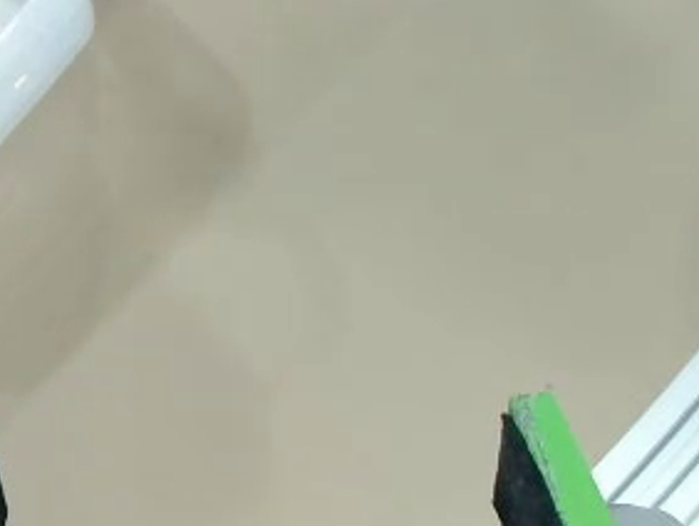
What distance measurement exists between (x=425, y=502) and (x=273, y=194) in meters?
0.182

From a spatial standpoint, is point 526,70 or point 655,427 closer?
point 526,70

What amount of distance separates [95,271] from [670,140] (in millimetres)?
325

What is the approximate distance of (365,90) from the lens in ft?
1.566

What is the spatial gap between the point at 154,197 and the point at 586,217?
232mm

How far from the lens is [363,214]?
0.473 metres

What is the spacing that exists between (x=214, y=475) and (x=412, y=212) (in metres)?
0.173

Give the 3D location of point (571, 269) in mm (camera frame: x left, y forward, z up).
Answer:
(-120, 476, -4)

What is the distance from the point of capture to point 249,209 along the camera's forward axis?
0.471 meters

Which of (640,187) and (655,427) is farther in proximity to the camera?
(655,427)

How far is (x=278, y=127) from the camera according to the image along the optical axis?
0.475 m

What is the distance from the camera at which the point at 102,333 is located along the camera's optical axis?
46.5 cm

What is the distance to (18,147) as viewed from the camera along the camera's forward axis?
0.469m

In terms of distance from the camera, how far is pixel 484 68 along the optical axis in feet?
1.577

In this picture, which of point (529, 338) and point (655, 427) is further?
point (655, 427)

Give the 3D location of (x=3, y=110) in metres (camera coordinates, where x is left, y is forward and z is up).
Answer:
(0.172, 0.422, 0.075)

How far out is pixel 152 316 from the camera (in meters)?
0.466

